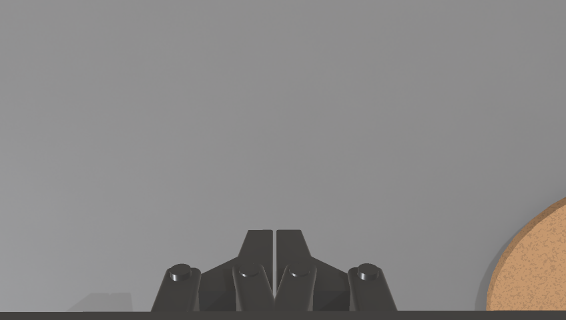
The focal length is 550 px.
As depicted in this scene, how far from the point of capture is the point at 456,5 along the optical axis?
0.171 meters

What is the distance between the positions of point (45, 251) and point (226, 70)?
0.099m

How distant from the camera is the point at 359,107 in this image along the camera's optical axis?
0.184 metres

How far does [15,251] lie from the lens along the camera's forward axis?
20.6 cm

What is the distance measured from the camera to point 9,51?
0.584 ft

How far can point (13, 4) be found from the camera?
173 millimetres

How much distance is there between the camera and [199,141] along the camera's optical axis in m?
0.189

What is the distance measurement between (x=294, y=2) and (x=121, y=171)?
0.084 m

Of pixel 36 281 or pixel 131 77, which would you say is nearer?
pixel 131 77

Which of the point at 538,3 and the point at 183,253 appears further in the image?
the point at 183,253

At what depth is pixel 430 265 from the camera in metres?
0.206

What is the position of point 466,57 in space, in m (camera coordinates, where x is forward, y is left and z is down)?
(0.177, -0.059, -0.033)

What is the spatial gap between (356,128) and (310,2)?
44 millimetres

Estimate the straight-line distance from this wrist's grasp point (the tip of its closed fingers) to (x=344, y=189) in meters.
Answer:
0.057

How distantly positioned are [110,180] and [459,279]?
0.441 feet

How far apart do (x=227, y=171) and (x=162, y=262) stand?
4.6cm

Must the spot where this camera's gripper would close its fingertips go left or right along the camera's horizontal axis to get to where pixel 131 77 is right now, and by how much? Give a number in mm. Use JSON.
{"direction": "left", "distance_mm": 48}

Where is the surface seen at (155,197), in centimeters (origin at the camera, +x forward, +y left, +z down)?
(19.7, 4.6, 1.3)

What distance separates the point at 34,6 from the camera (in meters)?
0.173

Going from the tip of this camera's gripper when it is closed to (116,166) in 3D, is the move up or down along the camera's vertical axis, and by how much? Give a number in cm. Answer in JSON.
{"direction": "up", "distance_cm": 2.4}

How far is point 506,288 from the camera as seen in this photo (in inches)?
8.05

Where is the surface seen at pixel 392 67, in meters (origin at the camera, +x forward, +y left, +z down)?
(0.179, -0.036, -0.030)

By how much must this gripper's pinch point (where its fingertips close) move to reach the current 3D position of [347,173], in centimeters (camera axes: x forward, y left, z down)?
(4.7, -2.5, -2.2)

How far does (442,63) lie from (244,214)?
86mm

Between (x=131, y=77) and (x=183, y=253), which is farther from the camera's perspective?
(x=183, y=253)
